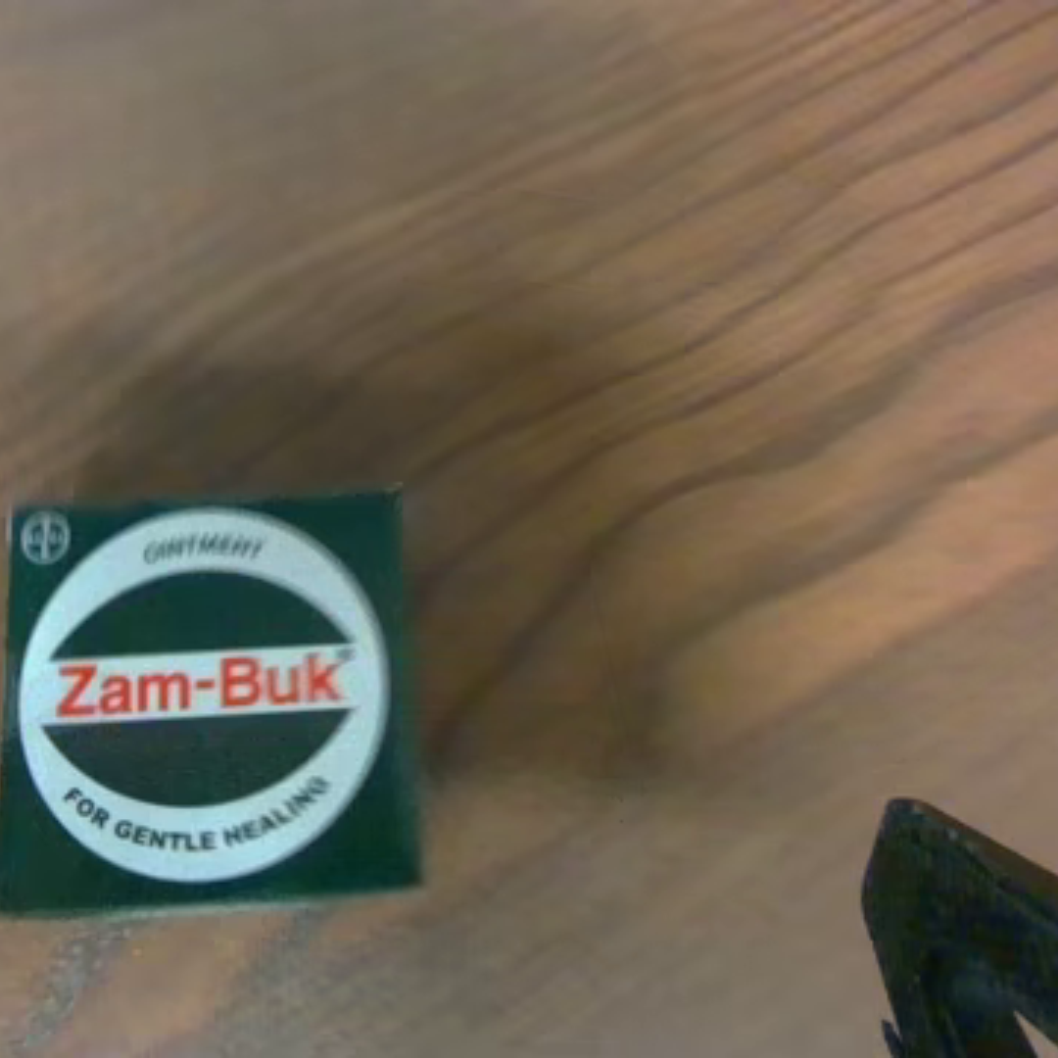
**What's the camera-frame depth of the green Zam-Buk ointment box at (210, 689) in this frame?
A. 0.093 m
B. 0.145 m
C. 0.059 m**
B. 0.145 m

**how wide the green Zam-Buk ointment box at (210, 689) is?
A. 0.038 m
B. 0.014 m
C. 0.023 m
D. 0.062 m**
D. 0.062 m

